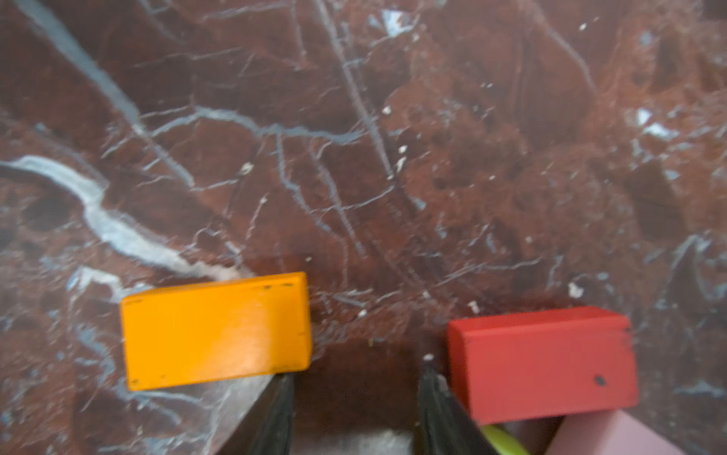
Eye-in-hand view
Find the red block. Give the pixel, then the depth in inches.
column 542, row 363, 3.5 in
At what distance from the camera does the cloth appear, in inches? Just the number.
Not in frame.
